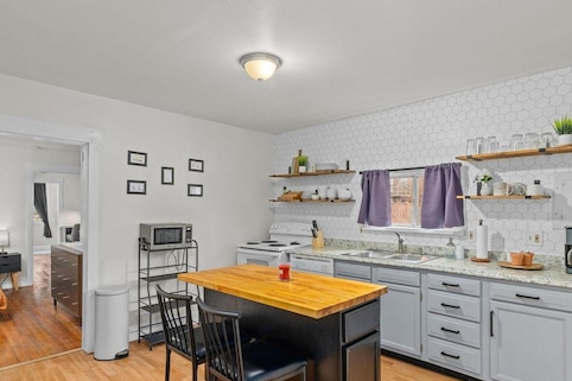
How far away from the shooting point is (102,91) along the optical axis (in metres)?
3.75

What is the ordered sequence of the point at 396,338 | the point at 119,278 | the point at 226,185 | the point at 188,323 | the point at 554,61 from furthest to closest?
the point at 226,185, the point at 119,278, the point at 396,338, the point at 554,61, the point at 188,323

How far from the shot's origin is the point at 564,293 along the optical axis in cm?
245

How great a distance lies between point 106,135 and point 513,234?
409cm

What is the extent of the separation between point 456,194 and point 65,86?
3898 mm

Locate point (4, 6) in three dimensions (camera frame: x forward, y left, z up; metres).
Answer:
(2.23, 1.63, 1.06)

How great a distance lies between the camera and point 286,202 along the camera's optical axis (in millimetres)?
5433

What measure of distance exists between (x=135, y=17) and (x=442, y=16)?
72.5 inches

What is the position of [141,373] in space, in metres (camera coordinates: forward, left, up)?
(3.21, 1.26, -1.60)

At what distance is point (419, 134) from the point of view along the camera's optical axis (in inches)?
156

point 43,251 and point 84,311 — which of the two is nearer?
point 84,311

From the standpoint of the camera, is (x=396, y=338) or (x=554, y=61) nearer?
(x=554, y=61)

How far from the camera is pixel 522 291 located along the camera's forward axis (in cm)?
263

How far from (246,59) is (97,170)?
2054 millimetres

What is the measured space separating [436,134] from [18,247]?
276 inches

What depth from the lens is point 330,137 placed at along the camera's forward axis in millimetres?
4895

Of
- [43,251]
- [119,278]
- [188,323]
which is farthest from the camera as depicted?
[43,251]

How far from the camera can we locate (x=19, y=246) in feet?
21.6

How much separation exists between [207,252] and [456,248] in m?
2.96

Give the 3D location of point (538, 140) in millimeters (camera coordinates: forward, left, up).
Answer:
(2986, -2079, 408)

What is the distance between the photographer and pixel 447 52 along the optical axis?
2.72m

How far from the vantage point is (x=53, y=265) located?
524 cm

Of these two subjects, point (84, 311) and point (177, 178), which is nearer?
point (84, 311)
